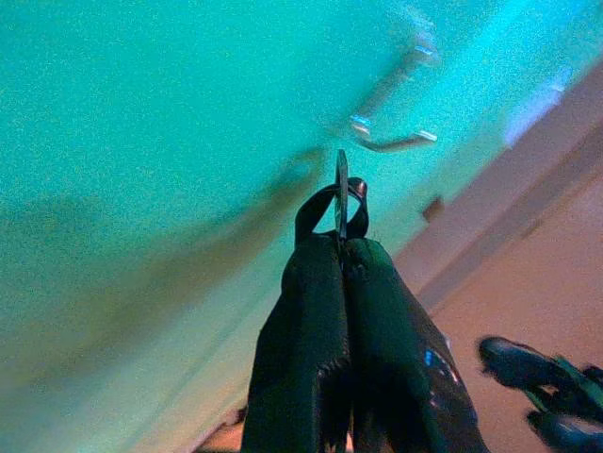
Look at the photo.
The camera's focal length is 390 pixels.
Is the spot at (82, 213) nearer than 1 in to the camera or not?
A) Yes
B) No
B

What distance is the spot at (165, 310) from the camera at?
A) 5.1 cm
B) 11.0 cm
B

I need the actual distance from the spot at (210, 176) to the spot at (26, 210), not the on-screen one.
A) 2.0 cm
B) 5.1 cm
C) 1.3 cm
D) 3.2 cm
D

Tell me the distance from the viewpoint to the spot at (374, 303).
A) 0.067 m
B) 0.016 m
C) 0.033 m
A

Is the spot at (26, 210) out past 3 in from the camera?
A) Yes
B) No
B

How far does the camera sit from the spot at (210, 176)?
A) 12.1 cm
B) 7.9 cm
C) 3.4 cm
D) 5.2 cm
B

